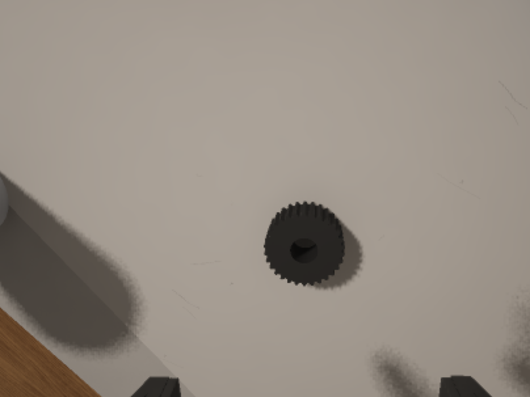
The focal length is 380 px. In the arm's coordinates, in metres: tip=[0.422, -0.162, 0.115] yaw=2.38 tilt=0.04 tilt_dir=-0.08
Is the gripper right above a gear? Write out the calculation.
Gear: pixel (299, 257)
Where the gripper would land: (313, 234)
Gap right in the picture ≈ -0.007 m
Gap up in the picture ≈ -0.015 m
Picture right, in the arm's axes = (cos(yaw), sin(yaw)) = (cos(2.38), sin(2.38)) = (-0.724, 0.690)
Picture up, in the arm's axes = (-sin(yaw), cos(yaw)) = (-0.690, -0.724)
Move = gap right × picture right + gap up × picture up = -0.007 × (-0.724, 0.690) + (-0.015) × (-0.690, -0.724) = (0.015, 0.006) m
Goal = tip + move = (0.422, -0.162) + (0.015, 0.006) = (0.437, -0.156) m
Length of the move = √(0.015² + 0.006²) = 0.016 m
Lined up (within 0.02 m)? 0.016 < 0.02, so yes
